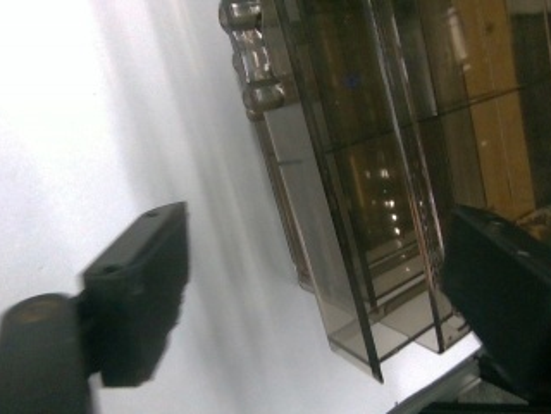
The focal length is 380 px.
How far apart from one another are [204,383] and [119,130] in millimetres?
141

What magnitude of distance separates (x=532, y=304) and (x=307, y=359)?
0.617 feet

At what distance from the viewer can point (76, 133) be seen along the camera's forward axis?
6.82 inches

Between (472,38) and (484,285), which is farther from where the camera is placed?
(472,38)

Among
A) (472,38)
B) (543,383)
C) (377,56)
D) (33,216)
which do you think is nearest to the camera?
(543,383)

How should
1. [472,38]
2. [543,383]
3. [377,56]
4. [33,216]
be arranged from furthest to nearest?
[472,38]
[33,216]
[377,56]
[543,383]

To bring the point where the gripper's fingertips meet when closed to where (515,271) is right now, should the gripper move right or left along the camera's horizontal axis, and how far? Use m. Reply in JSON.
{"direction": "right", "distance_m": 0.035}

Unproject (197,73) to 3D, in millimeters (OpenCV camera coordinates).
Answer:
(-41, -70, 195)

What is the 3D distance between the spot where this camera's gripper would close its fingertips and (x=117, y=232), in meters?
0.112

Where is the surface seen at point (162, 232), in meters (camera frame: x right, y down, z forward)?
(-0.026, 0.006, 0.086)

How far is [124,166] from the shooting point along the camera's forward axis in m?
0.183

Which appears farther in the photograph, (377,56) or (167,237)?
(377,56)

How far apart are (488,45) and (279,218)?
15.2 centimetres

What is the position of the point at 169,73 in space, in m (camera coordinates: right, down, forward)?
(-0.053, -0.068, 0.189)

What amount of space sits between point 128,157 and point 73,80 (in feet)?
0.137

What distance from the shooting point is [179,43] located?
7.51 inches

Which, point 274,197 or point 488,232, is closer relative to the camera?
point 488,232

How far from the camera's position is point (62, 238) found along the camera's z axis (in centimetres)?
17.3

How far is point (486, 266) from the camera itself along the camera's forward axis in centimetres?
7.7

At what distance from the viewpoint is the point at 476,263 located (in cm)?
8.1

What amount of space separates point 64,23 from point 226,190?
10.7 cm

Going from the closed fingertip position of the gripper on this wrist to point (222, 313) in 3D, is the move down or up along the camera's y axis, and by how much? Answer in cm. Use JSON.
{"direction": "down", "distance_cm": 5.2}

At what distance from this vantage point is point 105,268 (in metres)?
0.071

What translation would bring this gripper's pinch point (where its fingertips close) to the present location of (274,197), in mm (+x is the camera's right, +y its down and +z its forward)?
(-10, -12, 106)

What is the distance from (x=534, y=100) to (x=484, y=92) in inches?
1.00

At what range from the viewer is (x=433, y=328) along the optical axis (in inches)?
5.16

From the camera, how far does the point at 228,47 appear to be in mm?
201
